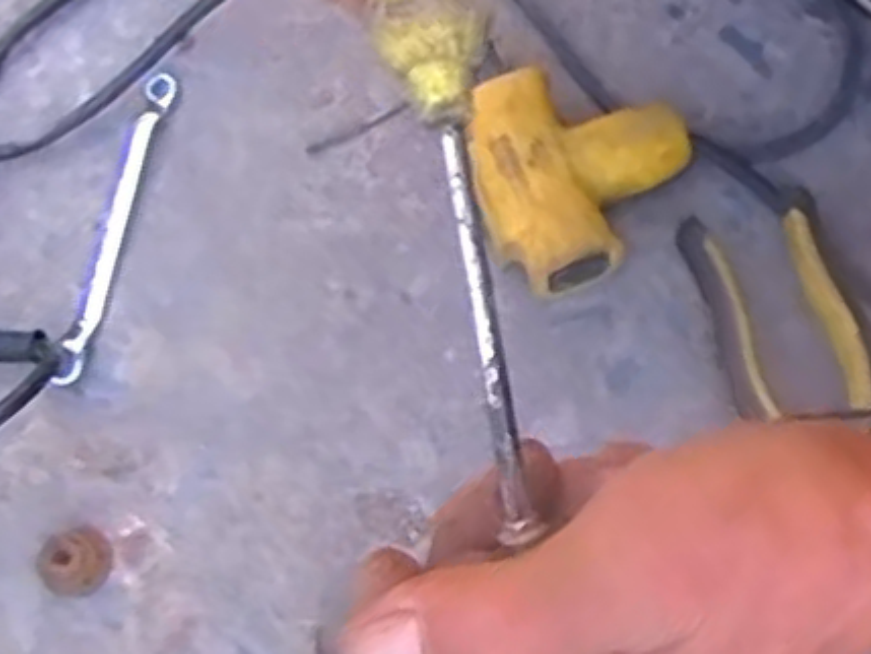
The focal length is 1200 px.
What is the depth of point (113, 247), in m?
0.490
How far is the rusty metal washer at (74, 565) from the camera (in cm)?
45.1
